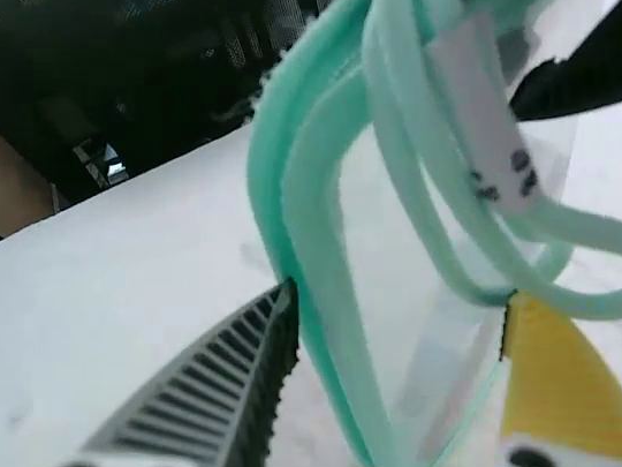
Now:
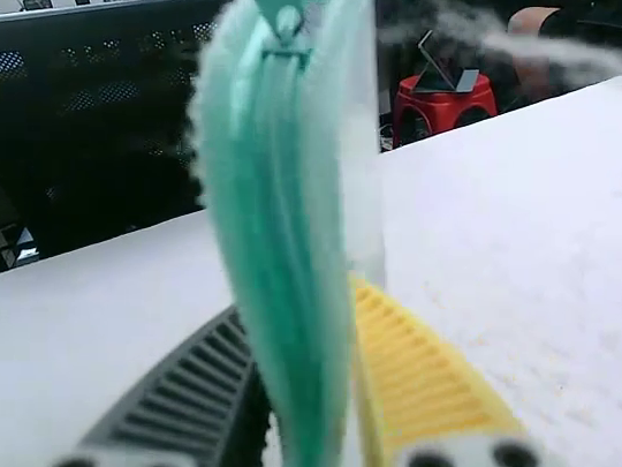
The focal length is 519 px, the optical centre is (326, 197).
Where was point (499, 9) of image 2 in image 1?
out of view
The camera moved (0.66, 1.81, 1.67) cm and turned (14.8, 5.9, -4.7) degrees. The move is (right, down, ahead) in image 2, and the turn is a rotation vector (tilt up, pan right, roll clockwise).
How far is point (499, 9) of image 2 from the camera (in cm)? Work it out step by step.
In image 1: out of view, so can't triangulate
Estimated depth ≈ 194.5 cm
